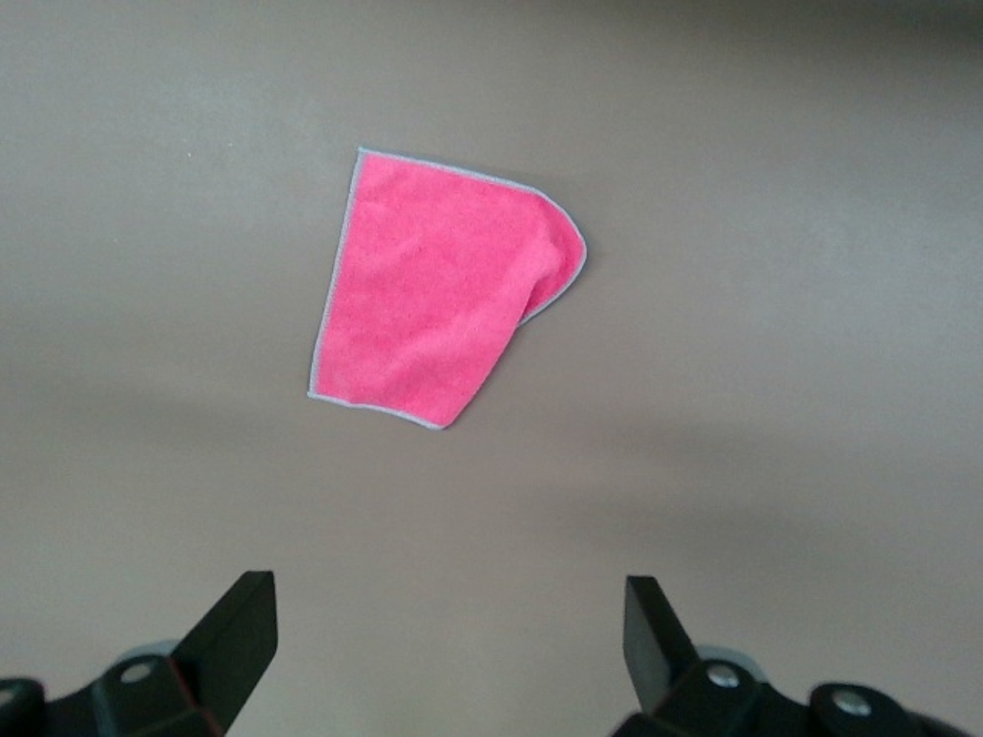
Quick one: lateral offset from the jaws to the towel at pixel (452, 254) in centimetres? Count right as positive.
-2.5

Robot self-check: advance 90 centimetres in gripper direction; still short of the towel? Yes or no?
no

In the wrist cam view, is the towel up or down from where the gripper points, and by how much in centimetres? Positive means up.
+12.2

